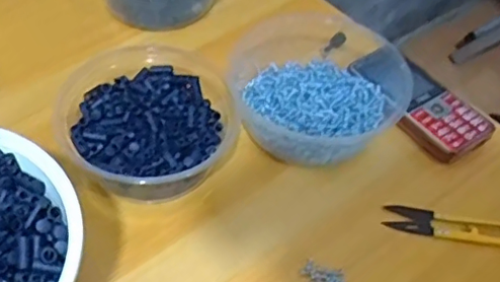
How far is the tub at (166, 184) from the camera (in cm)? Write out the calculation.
Edges: (52, 123), (240, 123)
Physical span ≈ 14.8 cm
Span in the image = 240 - 52 = 188 px
Focal length ≈ 580 px
Depth = focal length * physical span / span in the image = 580 * 14.8 / 188 = 45.7 cm
